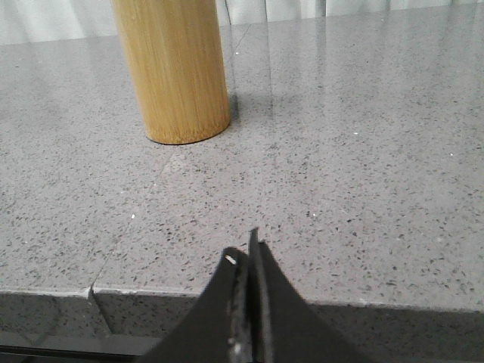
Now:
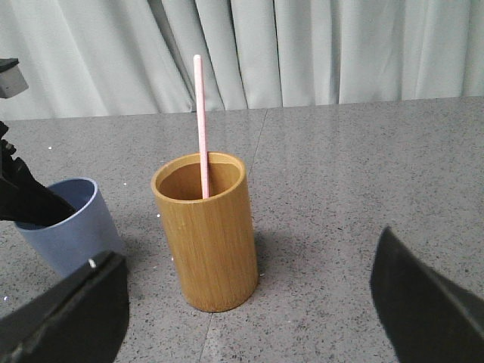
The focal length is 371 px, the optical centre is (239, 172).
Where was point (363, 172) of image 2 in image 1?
[348, 52]
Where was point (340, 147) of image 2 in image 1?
[325, 40]
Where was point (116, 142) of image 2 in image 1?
[90, 51]
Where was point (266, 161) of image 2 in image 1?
[246, 53]
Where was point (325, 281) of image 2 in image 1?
[302, 118]
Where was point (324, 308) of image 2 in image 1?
[299, 134]
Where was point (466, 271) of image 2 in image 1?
[455, 102]
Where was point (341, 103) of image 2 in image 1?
[328, 15]
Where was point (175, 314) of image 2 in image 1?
[137, 148]
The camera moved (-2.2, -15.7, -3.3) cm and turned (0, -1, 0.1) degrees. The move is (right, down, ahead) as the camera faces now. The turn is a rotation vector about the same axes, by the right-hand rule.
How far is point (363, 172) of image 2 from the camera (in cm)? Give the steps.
In image 1: (348, 52)
Lens distortion: small
Corrected for the turn = (348, 52) rotated by (0, 1, -0.1) degrees = (355, 51)
Parallax in y = 51 − 172 = -121 px
Pixels from centre = 51 − 172 = -121 px
Depth = (focal length × move down − pixels from centre × move ahead) / parallax = (371 × (-15.7) − (-121) × (-3.3)) / (-121) = (-5824.7 − 399.3) / (-121) = -6224 / (-121) = 51.4 cm
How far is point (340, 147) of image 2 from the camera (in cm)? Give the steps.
In image 1: (325, 40)
Lens distortion: small
Corrected for the turn = (325, 40) rotated by (0, 1, -0.1) degrees = (332, 39)
Parallax in y = 39 − 147 = -108 px
Pixels from centre = 39 − 172 = -133 px
Depth = (focal length × move down − pixels from centre × move ahead) / parallax = (371 × (-15.7) − (-133) × (-3.3)) / (-108) = (-5824.7 − 438.9) / (-108) = -6263.6 / (-108) = 58.0 cm
